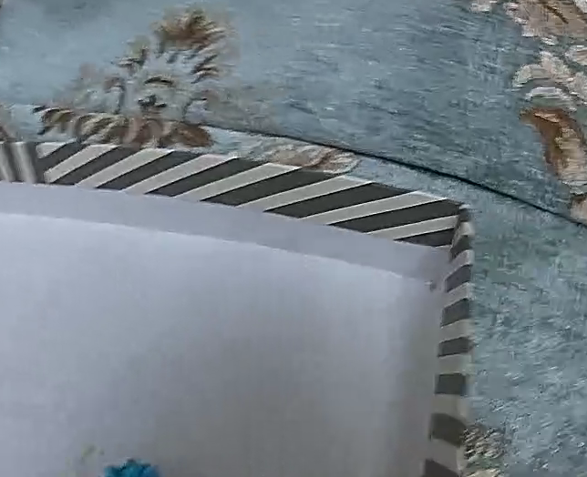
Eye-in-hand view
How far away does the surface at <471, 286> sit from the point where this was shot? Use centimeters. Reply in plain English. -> The surface at <471, 286> has a depth from the camera of 13.9 cm.
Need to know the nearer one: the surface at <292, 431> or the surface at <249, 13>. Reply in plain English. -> Comparing how far the surface at <292, 431> and the surface at <249, 13> are from the camera, the nearer is the surface at <292, 431>.
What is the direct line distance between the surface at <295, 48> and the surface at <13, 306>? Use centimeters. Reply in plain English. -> As the crow flies, the surface at <295, 48> to the surface at <13, 306> is 13.4 cm.
